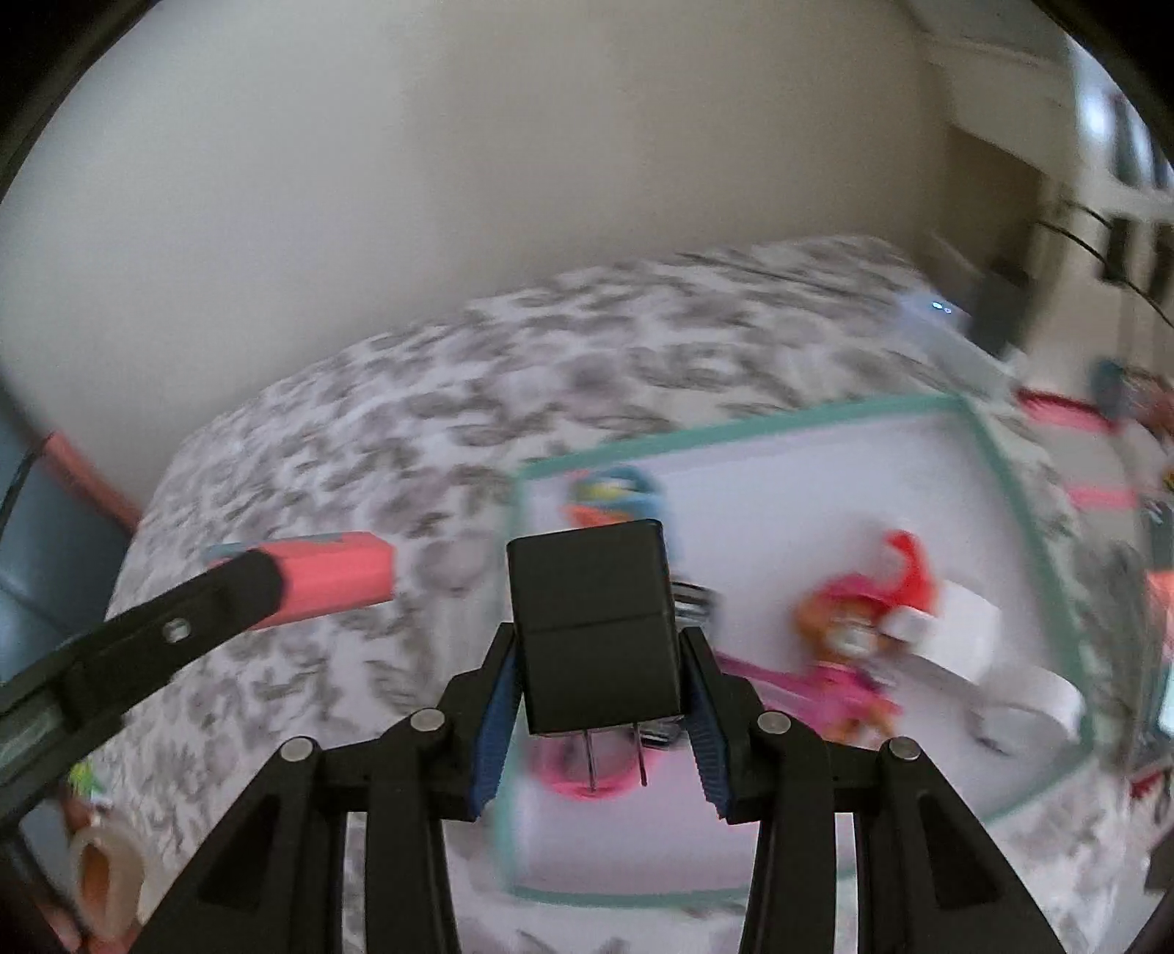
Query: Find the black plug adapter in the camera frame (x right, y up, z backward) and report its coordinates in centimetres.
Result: (-0.1, -2.4, -9.9)
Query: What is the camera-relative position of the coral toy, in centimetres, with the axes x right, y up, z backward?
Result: (-7.6, -1.7, -11.4)
